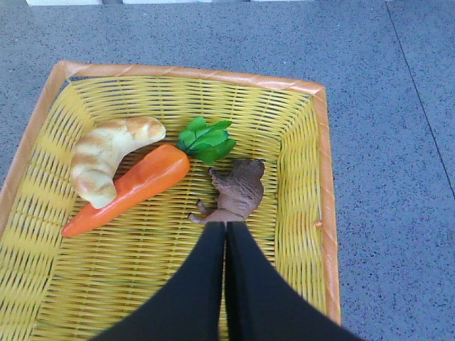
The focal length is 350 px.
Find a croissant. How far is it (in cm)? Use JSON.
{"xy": [98, 153], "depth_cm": 33.8}
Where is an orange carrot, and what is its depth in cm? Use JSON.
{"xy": [165, 166], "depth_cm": 35.0}
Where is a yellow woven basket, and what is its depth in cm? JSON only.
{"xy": [67, 288], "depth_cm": 33.4}
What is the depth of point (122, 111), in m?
0.389
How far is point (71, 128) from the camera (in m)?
0.367
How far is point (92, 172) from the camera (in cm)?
32.4
